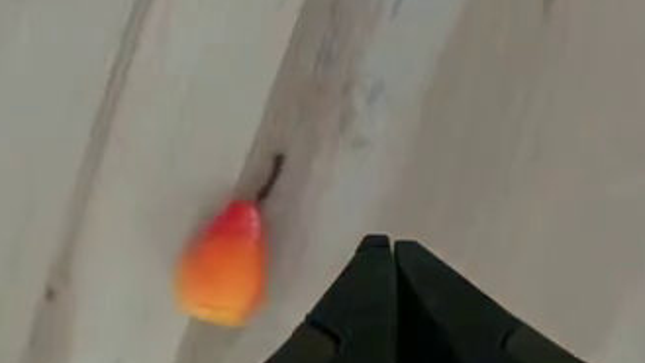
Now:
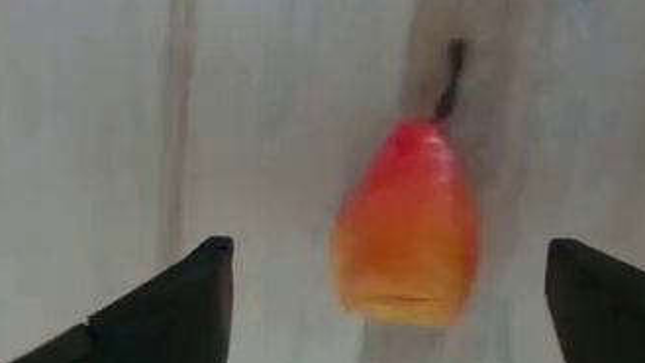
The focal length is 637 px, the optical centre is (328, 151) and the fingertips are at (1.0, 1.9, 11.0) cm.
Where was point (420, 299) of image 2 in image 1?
[224, 308]
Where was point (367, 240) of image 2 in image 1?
[200, 267]
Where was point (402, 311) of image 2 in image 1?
[213, 314]
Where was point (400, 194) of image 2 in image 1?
[225, 243]
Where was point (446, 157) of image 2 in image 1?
[257, 225]
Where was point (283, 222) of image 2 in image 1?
[149, 246]
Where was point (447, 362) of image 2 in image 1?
[238, 354]
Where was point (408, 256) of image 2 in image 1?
[222, 280]
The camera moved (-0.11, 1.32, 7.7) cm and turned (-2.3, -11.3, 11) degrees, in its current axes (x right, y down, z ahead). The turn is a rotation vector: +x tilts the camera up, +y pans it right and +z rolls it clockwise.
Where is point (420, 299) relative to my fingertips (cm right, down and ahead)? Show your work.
Match in image 1: (224, 308)
Lens distortion: small
Without the rotation = (224, 308) rotated by (2.3, 11.3, -11) degrees = (379, 285)
Shift in x = 379 - 420 = -41 px
Pixels from centre = 379 - 328 = 51 px
Depth = (focal length * move right - pixels from centre * move ahead) / shift = (637 * (-0.11) - 51 * 7.7) / (-41) = (-70.07 - 392.7) / (-41) = -462.77 / (-41) = 11.3 cm
Right of the camera = (x - centre x) * depth / focal length = (420 - 328) * 11.3 / 637 = 1.6 cm
Down from the camera = (y - centre y) * depth / focal length = (299 - 151) * 11.3 / 637 = 2.6 cm
Offset = (right, down, depth) - fingertips = (1.6, 2.6, 11.3) - (1.0, 1.9, 11.0) = (0.6, 0.7, 0.3) cm
Would the fingertips close on that exact spot? yes
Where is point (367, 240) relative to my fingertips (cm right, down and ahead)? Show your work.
Match in image 1: (200, 267)
Lens distortion: small
Without the rotation = (200, 267) rotated by (2.3, 11.3, -11) degrees = (348, 249)
Shift in x = 348 - 367 = -19 px
Pixels from centre = 348 - 328 = 20 px
Depth = (focal length * move right - pixels from centre * move ahead) / shift = (637 * (-0.11) - 20 * 7.7) / (-19) = (-70.07 - 154) / (-19) = -224.07 / (-19) = 11.8 cm
Right of the camera = (x - centre x) * depth / focal length = (367 - 328) * 11.8 / 637 = 0.7 cm
Down from the camera = (y - centre y) * depth / focal length = (240 - 151) * 11.8 / 637 = 1.6 cm
Offset = (right, down, depth) - fingertips = (0.7, 1.6, 11.8) - (1.0, 1.9, 11.0) = (-0.3, -0.3, 0.8) cm
Would the fingertips close on that exact spot? maybe
